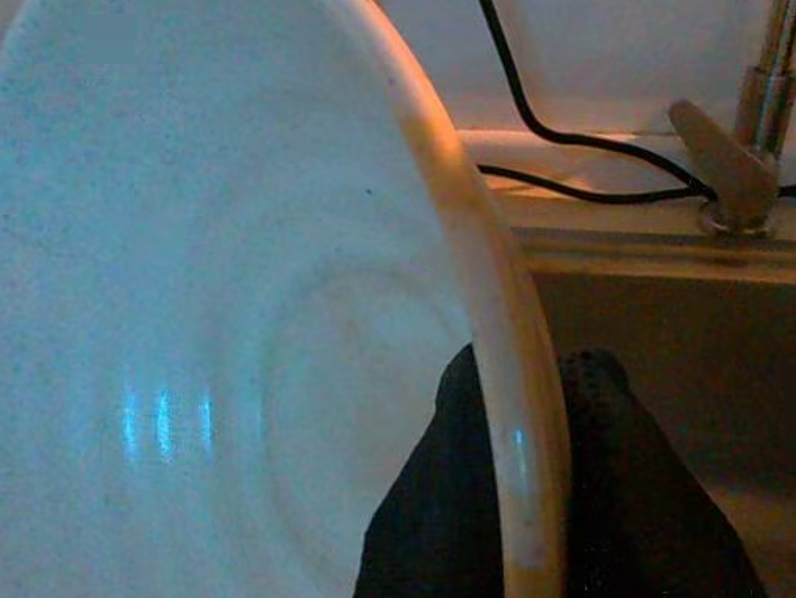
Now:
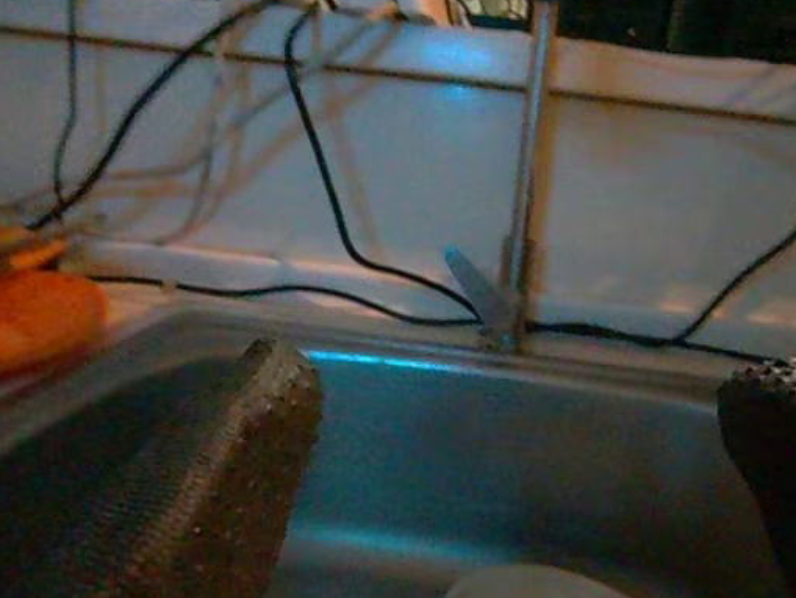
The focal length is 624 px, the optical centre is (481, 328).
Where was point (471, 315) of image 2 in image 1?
[682, 183]
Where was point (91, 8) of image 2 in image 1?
out of view
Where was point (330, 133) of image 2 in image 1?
out of view
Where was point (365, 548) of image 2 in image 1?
hidden
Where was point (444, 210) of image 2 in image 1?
[643, 36]
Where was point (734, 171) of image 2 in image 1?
out of view
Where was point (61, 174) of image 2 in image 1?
hidden
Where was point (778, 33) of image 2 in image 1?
out of view
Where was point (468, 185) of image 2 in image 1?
out of view
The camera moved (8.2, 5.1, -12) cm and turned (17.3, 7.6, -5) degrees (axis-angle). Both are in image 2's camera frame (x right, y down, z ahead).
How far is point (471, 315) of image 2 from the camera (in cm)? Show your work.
Match in image 1: (682, 183)
Lens distortion: small
With the camera's turn undone = (682, 183) rotated by (-17.3, -7.6, 5) degrees = (594, 389)
Disparity in x = 594 - 471 = 123 px
Pixels from centre = 594 - 481 = 113 px
Depth = (focal length * move right - pixels from centre * move ahead) / disparity = (624 * 8.2 - 113 * (-12)) / 123 = (5116.8 - (-1356)) / 123 = 6472.8 / 123 = 52.6 cm
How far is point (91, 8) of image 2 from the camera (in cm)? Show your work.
Match in image 1: out of view, so can't triangulate
Estimated depth ≈ 47.7 cm
